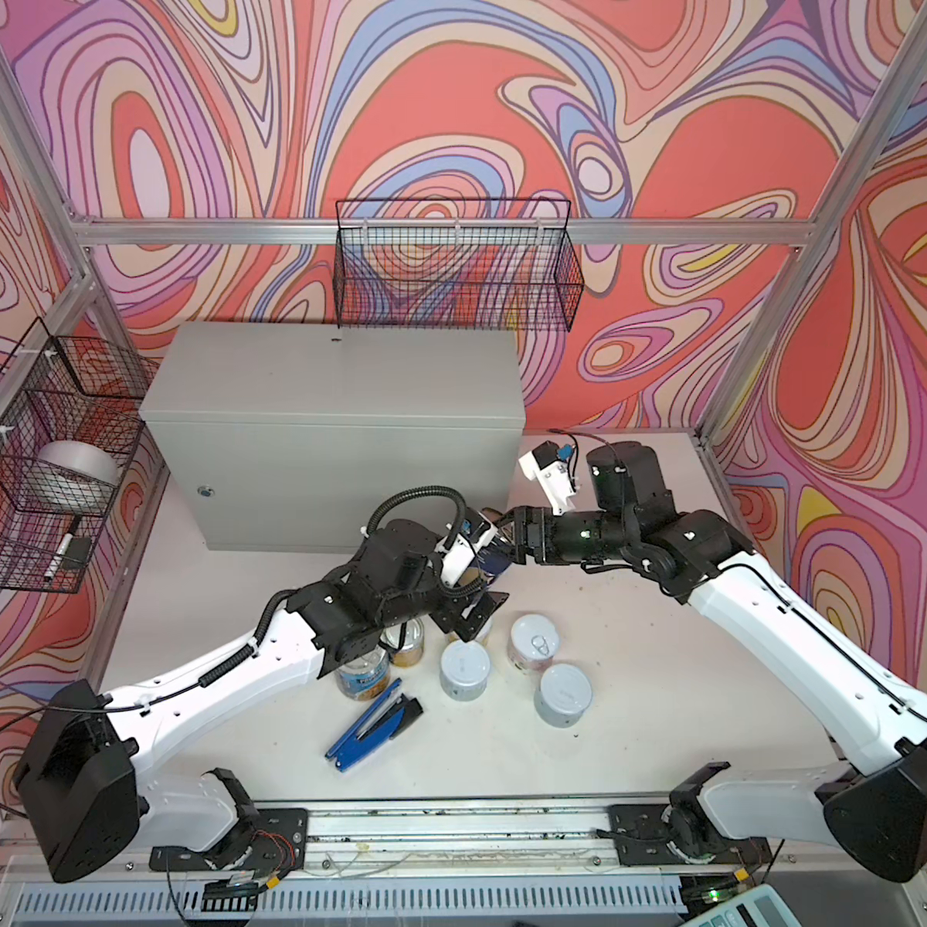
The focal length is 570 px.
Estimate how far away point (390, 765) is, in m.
0.816
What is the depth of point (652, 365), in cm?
117.4
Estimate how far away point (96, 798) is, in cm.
38.7
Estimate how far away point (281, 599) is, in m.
0.560
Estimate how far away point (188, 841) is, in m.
0.614
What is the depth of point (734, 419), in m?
1.210
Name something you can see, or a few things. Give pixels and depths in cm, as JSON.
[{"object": "white tape roll", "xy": [66, 473], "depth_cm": 69.8}, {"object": "aluminium front rail", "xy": [375, 864], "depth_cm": 73.4}]
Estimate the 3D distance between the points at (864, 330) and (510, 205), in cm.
57.3
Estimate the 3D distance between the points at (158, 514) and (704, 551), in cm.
96.0
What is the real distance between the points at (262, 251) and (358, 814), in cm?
89.8
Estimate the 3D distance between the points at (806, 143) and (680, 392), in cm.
48.9
